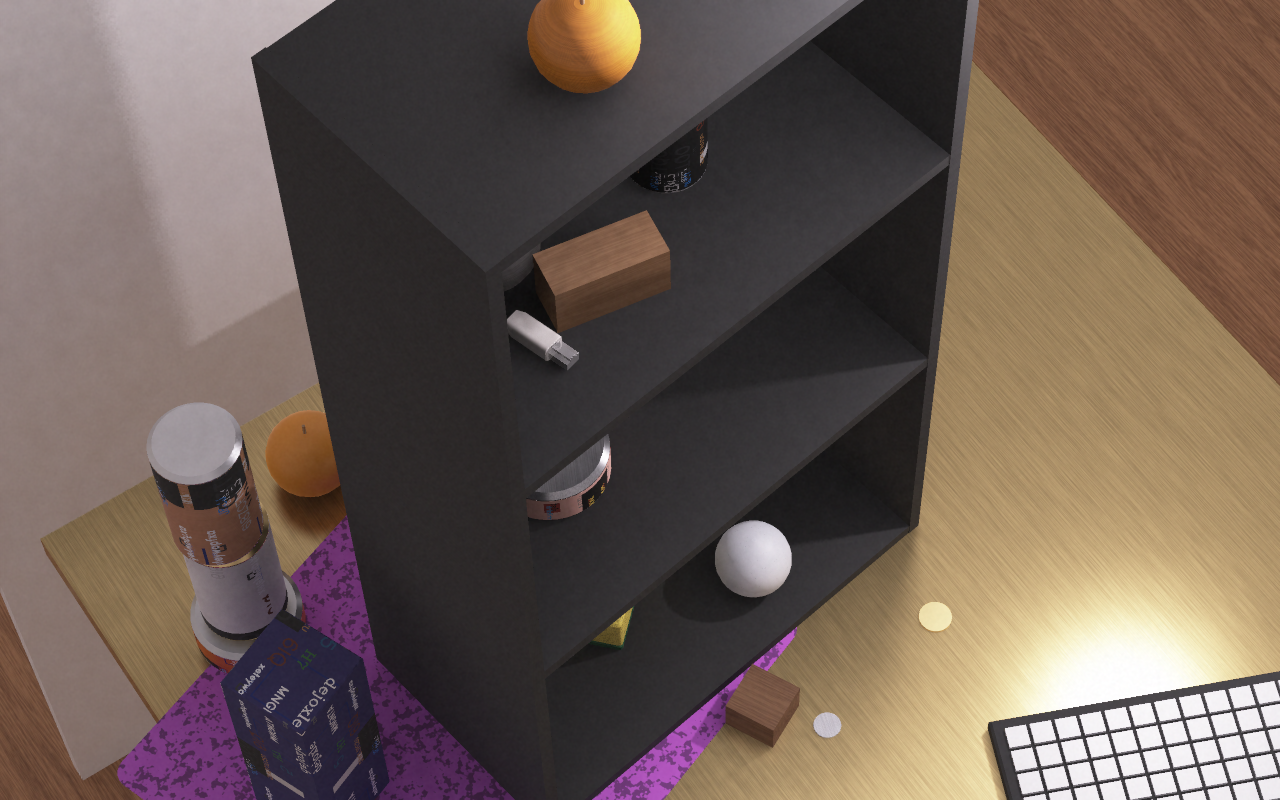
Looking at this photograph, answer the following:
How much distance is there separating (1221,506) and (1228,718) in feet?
0.631

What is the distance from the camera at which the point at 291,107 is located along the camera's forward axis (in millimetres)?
1660

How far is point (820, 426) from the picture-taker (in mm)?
2086

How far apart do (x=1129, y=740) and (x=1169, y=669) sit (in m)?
0.079

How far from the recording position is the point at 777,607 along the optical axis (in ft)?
7.485

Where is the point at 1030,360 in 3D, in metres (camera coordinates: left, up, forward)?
(-0.314, 0.032, 2.408)

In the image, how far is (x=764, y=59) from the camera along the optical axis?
1653 mm

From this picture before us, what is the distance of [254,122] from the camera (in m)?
2.495

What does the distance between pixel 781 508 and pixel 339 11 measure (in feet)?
2.522

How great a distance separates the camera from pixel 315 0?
242.5 cm

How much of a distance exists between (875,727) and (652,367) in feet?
1.685

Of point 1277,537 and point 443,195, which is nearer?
point 443,195

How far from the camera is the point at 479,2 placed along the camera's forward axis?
167.9 cm

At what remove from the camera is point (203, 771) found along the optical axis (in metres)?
2.231

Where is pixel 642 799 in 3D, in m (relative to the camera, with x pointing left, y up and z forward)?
(-0.002, -0.295, 2.211)

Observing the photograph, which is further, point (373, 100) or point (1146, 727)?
point (1146, 727)

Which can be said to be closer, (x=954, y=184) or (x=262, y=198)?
(x=954, y=184)

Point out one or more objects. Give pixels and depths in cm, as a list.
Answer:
- block (602, 271): 182.0 cm
